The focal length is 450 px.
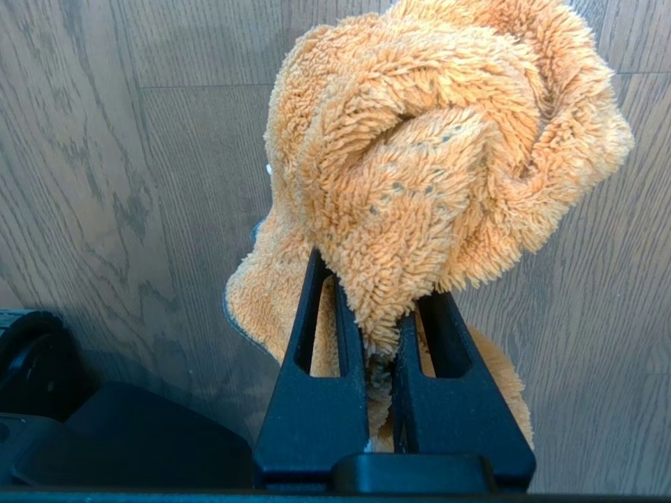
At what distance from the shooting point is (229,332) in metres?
0.491

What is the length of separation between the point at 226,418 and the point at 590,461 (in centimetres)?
45.5

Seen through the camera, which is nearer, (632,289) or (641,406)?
(632,289)

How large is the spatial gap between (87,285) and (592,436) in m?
0.607

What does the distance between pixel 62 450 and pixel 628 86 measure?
541mm

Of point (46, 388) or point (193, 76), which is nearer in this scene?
point (193, 76)

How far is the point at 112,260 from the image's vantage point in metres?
0.454

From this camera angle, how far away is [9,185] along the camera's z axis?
42.1cm

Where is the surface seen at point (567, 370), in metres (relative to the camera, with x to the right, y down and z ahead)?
(0.259, 0.134, 0.503)

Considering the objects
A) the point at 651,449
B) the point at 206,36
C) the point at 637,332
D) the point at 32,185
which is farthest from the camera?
the point at 651,449

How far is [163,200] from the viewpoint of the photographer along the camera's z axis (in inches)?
16.76

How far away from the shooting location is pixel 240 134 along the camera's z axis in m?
0.399

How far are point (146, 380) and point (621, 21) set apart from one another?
0.588 m

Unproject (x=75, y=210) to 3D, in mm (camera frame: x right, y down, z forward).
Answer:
(-256, -40, 432)

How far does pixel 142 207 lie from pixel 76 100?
0.355 ft

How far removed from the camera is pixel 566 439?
54.2cm

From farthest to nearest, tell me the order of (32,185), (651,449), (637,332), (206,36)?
(651,449) → (637,332) → (32,185) → (206,36)

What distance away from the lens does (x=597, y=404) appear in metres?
0.518

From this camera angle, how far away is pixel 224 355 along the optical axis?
504 millimetres

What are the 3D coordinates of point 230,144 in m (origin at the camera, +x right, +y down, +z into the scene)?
(-0.096, -0.098, 0.403)

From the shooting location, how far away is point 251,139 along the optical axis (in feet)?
1.315

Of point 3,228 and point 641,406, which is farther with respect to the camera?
point 641,406

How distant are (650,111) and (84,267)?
558 mm
